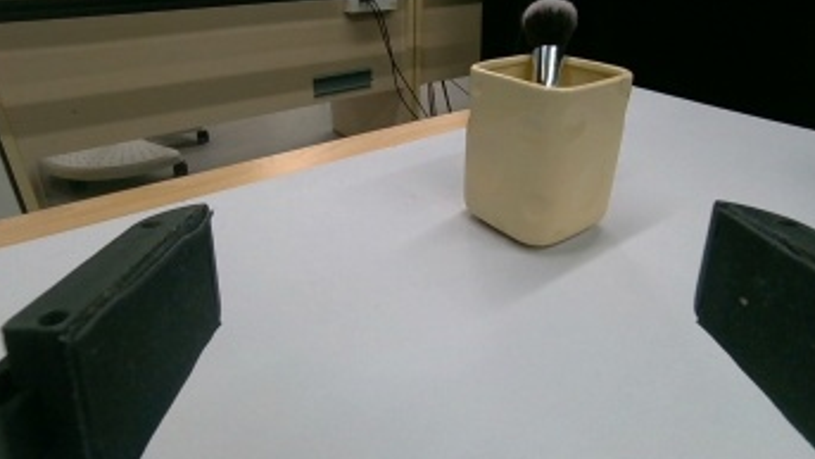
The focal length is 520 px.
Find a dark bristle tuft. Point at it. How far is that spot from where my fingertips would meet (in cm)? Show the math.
Where the fingertips would meet: at (443, 226), depth ≈ 11.4 cm
Dark bristle tuft: at (552, 13), depth ≈ 34.6 cm
Ahead = object depth - fingertip depth = 34.6 - 11.4 = 23.2 cm
Right of the fingertips ≈ 9.3 cm
Down from the fingertips ≈ -12.8 cm
Straight-line distance = √(ahead² + right² + down²) = √(23.2² + 9.3² + (-12.8)²) = 28.1 cm
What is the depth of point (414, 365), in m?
0.25
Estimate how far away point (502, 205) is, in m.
0.34
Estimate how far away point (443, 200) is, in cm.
40.5
